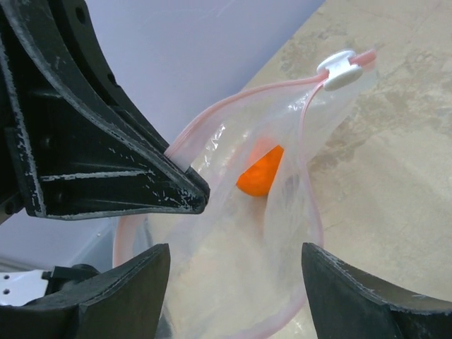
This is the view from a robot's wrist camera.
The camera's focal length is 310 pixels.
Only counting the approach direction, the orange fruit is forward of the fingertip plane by 20.2 centimeters.
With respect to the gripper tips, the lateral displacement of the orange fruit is 2.8 centimeters to the right.
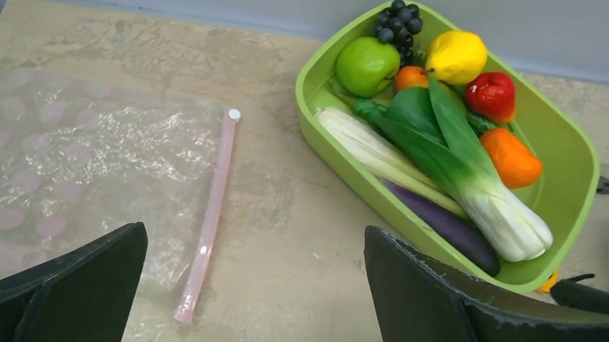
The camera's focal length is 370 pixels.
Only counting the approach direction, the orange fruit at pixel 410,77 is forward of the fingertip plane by 31.5 centimeters.
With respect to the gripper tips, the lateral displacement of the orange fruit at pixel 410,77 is 18.2 centimeters to the right.
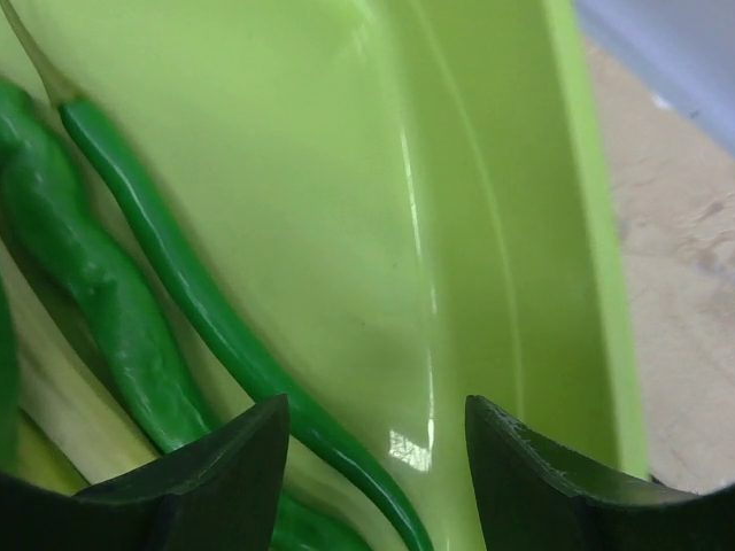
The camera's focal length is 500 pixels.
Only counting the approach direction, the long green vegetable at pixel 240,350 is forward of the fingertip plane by 2.7 centimeters.
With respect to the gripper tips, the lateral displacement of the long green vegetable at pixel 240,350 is 4.6 centimeters to the left.
